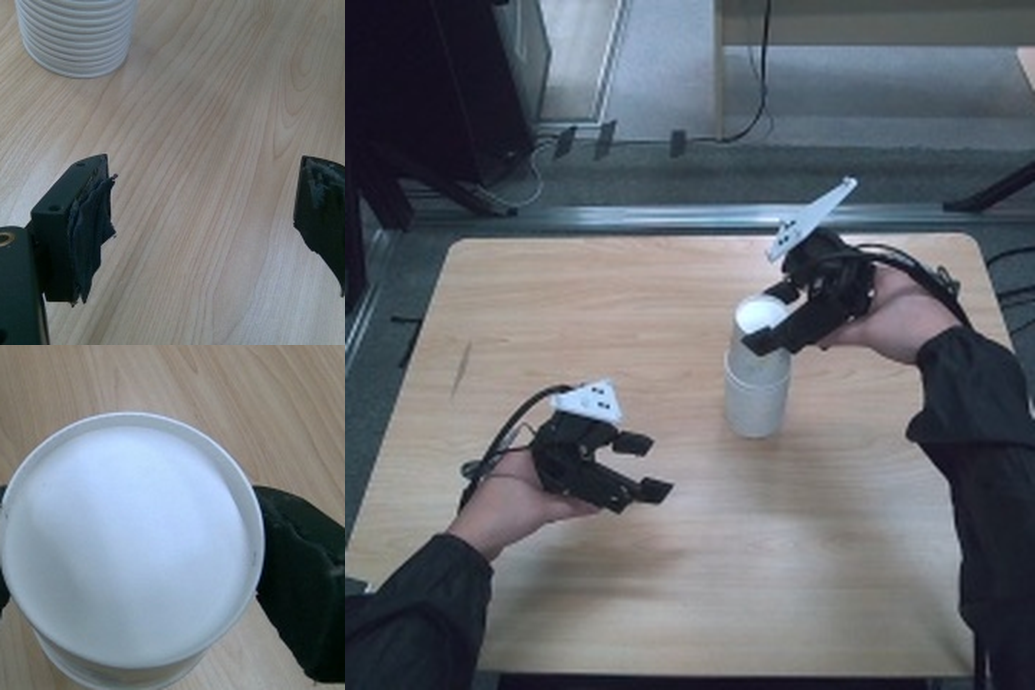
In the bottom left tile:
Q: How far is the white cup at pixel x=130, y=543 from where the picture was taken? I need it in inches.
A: Roughly 3.3 inches from the viewpoint.
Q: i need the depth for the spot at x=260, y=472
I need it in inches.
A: The camera is 12.2 inches from the spot at x=260, y=472.
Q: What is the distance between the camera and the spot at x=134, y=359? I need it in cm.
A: Estimated at 33.0 centimetres.
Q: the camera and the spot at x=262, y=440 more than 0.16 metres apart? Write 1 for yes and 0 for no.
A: 1
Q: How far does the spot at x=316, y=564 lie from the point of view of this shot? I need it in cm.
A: Approximately 7.8 centimetres.
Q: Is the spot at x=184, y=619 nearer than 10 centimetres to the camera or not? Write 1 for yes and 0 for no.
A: 1
